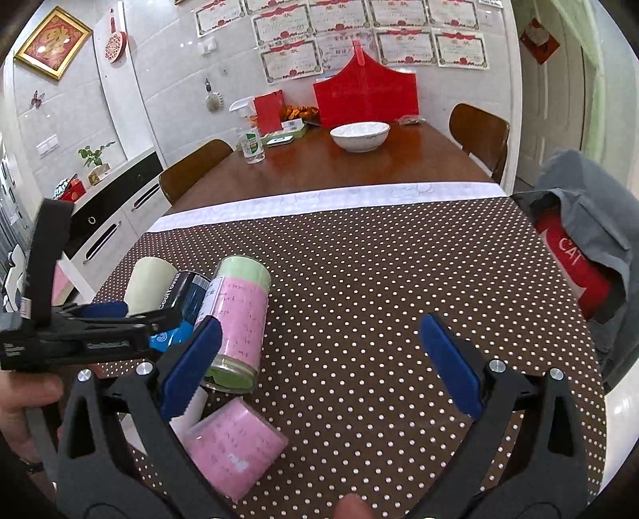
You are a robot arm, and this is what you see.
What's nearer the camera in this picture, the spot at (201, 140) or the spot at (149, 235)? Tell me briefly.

The spot at (149, 235) is closer.

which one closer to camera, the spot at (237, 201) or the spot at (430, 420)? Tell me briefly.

The spot at (430, 420), I think.

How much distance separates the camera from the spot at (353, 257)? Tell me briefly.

Looks like 12.3 inches.

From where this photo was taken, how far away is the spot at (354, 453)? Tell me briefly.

The depth is 5.6 inches.

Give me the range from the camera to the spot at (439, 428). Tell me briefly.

The spot at (439, 428) sits about 5.5 inches away.

